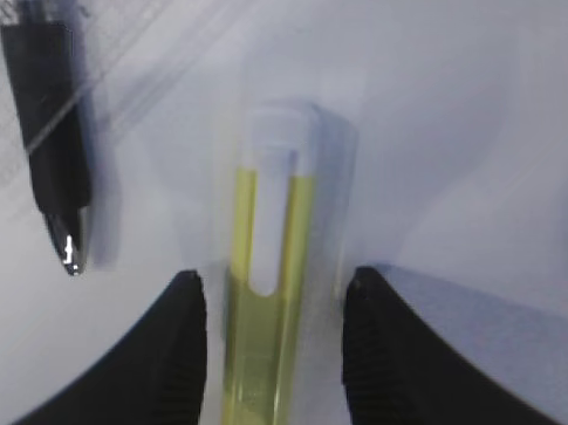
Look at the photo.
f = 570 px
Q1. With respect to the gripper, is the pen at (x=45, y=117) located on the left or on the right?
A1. left

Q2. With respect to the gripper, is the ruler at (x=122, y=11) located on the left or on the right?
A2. left

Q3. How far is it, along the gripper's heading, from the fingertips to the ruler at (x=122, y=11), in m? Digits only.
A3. 0.012

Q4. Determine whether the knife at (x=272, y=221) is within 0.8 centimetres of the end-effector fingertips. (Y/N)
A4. N

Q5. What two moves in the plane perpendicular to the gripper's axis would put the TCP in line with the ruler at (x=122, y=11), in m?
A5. left by 0.027 and up by 0.055

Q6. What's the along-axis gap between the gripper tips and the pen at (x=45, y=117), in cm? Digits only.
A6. 0.9

